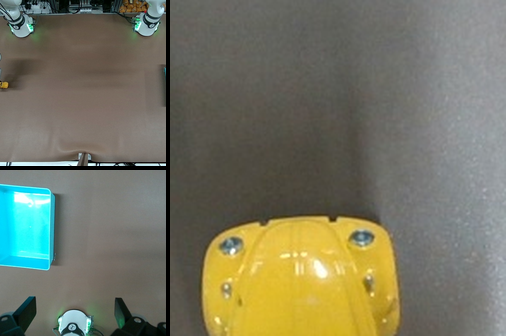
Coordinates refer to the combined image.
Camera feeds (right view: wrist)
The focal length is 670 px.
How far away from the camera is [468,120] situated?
0.16 m

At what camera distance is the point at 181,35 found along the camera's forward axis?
0.533 ft

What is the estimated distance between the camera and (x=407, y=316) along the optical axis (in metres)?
0.16

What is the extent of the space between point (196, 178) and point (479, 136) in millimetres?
70

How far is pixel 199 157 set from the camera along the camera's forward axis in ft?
0.54

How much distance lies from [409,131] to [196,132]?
52 mm

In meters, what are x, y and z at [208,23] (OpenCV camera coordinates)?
(-0.031, -0.035, 0.162)

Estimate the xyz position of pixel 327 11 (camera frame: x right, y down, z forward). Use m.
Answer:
(-0.003, -0.037, 0.161)

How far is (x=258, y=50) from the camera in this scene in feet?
0.53

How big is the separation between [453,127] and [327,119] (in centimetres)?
3.1

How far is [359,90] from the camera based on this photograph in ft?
0.53

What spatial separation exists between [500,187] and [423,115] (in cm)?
2.6

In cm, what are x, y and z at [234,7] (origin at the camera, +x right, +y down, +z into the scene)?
(-2.5, -3.8, 16.1)

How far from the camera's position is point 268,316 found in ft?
0.46

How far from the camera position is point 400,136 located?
0.532ft

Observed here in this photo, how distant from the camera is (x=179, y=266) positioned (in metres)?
0.17
